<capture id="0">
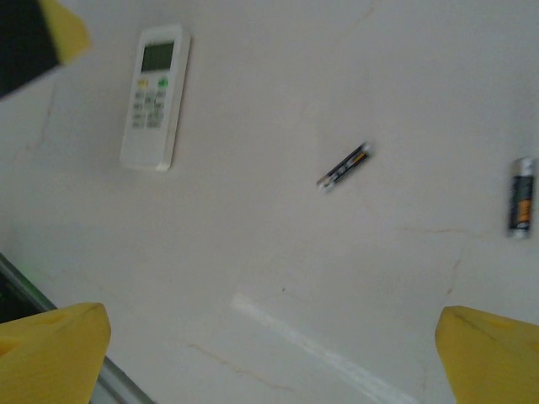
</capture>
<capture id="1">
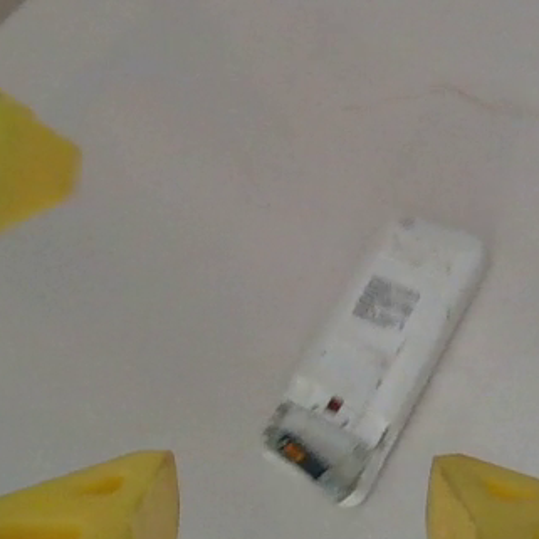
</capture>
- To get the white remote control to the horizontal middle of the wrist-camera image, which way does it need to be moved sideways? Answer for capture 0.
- right
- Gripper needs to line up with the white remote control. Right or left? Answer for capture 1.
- right
